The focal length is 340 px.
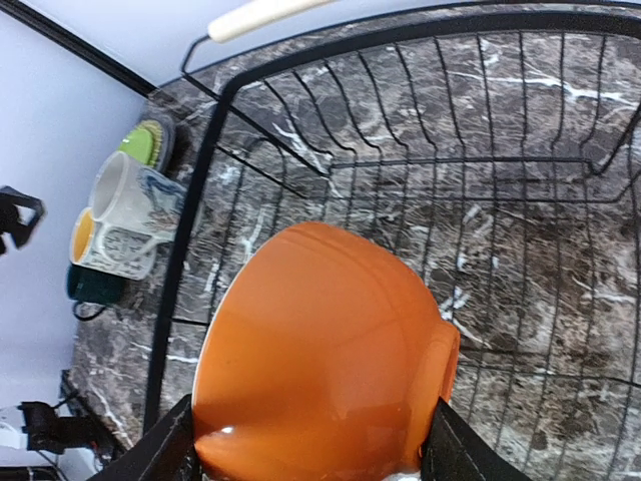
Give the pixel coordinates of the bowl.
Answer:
[321,341]

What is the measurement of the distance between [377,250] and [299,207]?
0.277m

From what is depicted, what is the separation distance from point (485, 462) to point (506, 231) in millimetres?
243

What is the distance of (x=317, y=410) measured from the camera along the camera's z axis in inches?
2.97

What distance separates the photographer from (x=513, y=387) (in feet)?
0.725

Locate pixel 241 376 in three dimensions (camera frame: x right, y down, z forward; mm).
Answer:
(-17, 33, 78)

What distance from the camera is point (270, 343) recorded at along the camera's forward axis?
81 mm

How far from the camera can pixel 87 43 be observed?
1.904 ft

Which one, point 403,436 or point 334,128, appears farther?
point 334,128

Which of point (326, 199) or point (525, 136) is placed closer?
point (525, 136)

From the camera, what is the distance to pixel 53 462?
55.3 centimetres

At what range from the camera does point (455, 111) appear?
1.014 feet

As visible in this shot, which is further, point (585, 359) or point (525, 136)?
point (525, 136)

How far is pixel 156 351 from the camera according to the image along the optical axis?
21.6 cm

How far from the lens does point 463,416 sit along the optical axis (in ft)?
0.769

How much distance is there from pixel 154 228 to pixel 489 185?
38.4 cm

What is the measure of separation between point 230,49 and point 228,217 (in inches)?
14.00

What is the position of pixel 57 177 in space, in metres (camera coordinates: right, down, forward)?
(-0.553, -0.138, 0.600)
